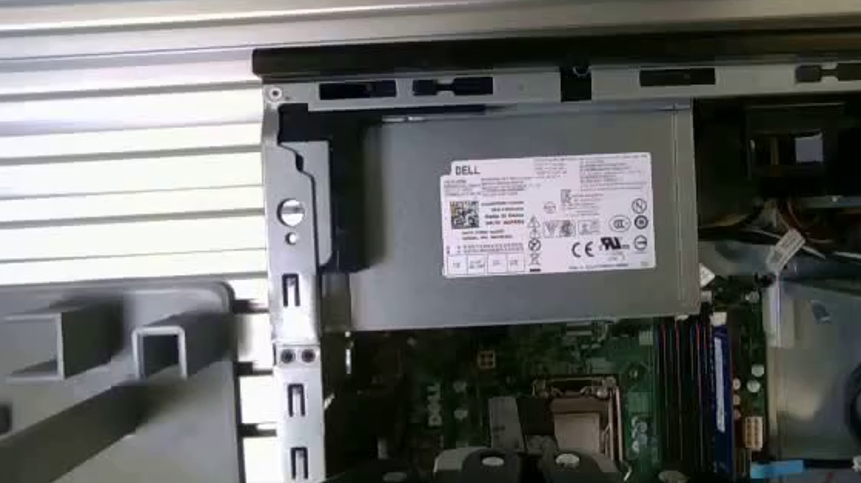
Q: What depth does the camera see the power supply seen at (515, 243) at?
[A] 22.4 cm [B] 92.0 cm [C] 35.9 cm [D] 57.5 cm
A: [A] 22.4 cm
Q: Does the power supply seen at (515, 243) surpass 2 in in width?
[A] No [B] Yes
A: [B] Yes
